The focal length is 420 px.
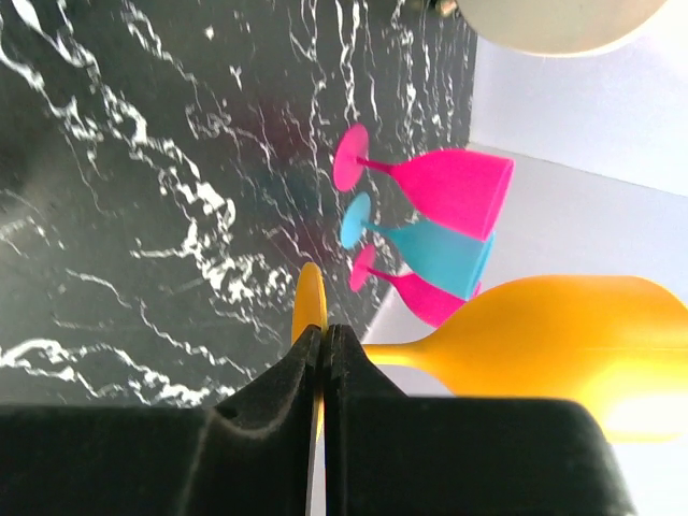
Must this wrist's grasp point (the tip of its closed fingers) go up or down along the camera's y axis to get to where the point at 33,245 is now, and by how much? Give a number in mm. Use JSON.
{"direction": "up", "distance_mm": 25}

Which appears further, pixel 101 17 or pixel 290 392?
pixel 101 17

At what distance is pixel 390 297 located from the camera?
82.2 centimetres

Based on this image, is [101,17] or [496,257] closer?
[101,17]

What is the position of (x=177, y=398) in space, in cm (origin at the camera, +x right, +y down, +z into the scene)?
(-1.3, 1.1, 3.3)

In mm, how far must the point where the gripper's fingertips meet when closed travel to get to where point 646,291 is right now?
139

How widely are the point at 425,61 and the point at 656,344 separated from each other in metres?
0.51

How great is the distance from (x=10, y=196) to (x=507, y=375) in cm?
23.2

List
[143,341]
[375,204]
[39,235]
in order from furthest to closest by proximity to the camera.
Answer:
[375,204]
[143,341]
[39,235]

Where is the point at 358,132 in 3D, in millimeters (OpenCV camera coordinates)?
(15, -144, 471)

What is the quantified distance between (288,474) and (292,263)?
1.290 ft

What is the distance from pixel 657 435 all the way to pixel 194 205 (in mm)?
286

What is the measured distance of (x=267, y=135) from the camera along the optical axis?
0.34m

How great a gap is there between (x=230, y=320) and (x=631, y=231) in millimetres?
775

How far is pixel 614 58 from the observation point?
690 mm

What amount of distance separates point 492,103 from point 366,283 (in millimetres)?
502

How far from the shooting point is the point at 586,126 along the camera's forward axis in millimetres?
822

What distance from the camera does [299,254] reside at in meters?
0.46

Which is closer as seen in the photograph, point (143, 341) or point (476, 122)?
point (143, 341)

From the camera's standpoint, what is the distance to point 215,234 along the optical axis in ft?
1.07

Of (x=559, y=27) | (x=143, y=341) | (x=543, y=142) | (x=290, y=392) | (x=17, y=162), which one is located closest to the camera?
(x=290, y=392)

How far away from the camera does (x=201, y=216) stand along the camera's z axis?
305 millimetres

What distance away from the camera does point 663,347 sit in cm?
16.3

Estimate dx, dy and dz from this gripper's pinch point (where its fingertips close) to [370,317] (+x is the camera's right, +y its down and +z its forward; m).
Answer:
(0.056, 0.087, 0.645)

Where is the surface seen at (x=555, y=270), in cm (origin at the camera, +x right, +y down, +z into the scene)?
(39.7, 1.6, 79.4)

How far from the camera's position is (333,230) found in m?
0.51

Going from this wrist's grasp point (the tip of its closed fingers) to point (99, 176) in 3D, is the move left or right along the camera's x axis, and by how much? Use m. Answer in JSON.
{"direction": "left", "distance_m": 0.124}
